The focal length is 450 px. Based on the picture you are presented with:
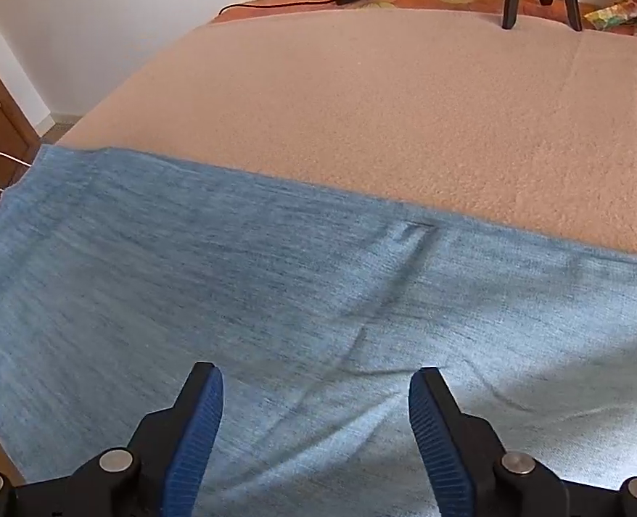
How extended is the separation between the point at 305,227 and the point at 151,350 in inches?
4.37

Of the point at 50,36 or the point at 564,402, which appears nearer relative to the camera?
the point at 564,402

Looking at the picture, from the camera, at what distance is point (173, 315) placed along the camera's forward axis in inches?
9.47

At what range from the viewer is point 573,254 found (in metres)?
0.197

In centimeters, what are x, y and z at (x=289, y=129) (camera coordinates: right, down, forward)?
(-2.2, -10.1, 34.1)

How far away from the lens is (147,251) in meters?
0.283

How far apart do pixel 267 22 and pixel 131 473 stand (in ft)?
1.911

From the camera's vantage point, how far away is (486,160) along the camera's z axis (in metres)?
0.265

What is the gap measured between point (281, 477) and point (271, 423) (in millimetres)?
25

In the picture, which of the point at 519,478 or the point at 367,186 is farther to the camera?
the point at 367,186

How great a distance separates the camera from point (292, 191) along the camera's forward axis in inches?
11.12

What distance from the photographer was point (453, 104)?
12.29 inches

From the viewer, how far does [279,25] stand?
0.509 meters

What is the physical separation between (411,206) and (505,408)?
128 mm

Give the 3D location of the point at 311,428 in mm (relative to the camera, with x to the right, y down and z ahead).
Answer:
(-3, 71, 178)

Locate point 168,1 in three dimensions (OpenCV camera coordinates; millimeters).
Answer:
(-295, -512, 747)

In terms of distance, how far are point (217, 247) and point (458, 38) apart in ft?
1.007

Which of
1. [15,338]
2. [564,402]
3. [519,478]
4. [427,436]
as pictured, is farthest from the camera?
[15,338]

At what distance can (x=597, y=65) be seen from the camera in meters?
0.307

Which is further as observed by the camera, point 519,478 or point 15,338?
point 15,338

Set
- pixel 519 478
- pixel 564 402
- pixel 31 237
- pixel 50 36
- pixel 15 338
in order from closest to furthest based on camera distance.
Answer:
pixel 519 478 < pixel 564 402 < pixel 15 338 < pixel 31 237 < pixel 50 36

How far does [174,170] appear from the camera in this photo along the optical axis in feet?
1.084

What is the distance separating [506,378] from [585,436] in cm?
4.3
